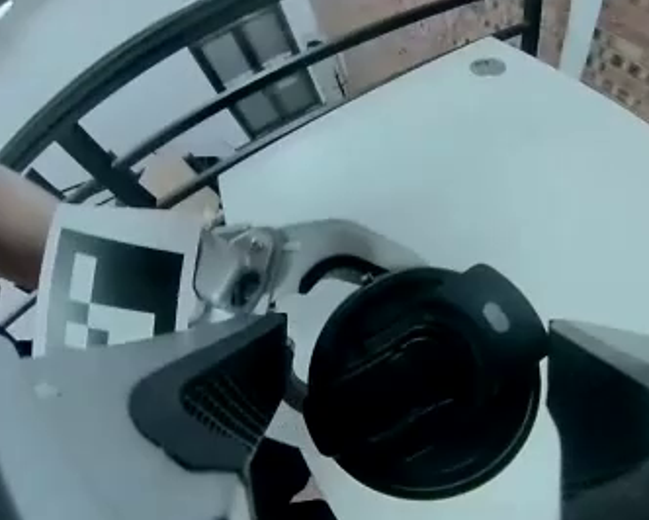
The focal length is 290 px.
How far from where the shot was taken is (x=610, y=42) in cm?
46.3

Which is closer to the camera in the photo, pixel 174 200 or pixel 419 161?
pixel 419 161

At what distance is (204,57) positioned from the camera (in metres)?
3.17

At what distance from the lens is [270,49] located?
3.38m

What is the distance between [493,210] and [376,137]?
0.21m

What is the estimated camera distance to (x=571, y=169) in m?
0.26

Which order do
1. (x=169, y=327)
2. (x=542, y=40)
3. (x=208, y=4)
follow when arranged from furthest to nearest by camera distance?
(x=542, y=40) → (x=208, y=4) → (x=169, y=327)

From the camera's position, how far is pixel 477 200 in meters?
0.30

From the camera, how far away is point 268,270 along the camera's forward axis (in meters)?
0.15

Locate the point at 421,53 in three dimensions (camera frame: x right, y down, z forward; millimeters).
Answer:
(593, -1400, 1594)

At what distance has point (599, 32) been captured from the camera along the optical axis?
1.565 ft

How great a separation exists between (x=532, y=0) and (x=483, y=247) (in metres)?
0.93

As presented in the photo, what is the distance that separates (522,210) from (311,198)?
275mm

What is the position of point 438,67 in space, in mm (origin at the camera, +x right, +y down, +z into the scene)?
(188, -339, 415)

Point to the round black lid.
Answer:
(419, 378)

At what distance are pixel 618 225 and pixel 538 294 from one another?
12.9 centimetres

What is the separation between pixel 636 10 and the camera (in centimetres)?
31.2

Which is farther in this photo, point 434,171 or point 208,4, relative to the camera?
point 208,4
